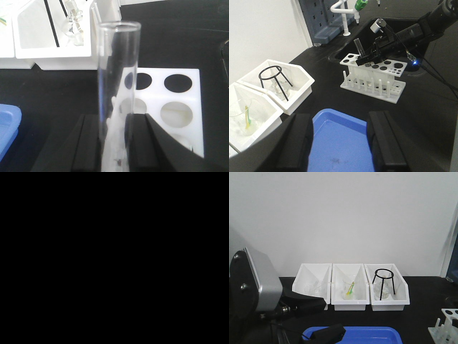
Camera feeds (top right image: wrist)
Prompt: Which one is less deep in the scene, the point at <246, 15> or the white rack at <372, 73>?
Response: white rack at <372, 73>

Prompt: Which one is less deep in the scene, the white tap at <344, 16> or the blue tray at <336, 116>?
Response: blue tray

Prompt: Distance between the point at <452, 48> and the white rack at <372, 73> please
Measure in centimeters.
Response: 40.5

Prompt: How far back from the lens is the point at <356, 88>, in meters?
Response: 0.649

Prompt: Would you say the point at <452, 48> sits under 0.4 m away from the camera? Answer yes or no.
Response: no

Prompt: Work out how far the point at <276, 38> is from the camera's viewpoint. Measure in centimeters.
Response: 81.7

